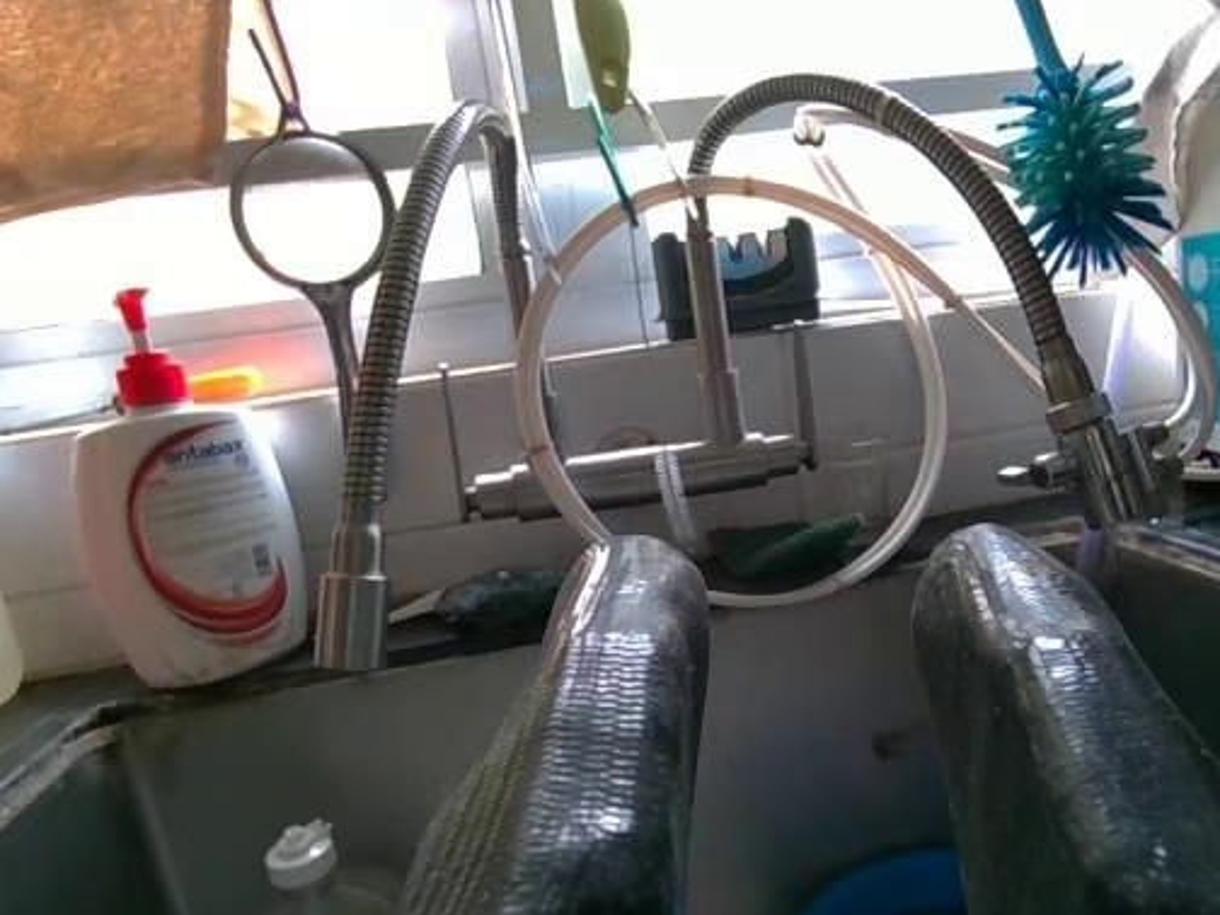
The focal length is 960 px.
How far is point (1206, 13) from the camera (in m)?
0.498
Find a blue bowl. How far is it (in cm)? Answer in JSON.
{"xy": [921, 882], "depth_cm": 53.9}
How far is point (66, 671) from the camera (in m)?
0.514
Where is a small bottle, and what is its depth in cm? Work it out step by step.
Pixel: (194, 570)
Opposite edges: (128, 356), (233, 673)
Apparent size = sqrt((233 - 128)**2 + (673 - 356)**2) = 334 px
Real size ~ 16.2 cm
Depth = focal length * real size / apparent size = 960 * 16.2 / 334 = 46.6 cm
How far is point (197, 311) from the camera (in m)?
0.558
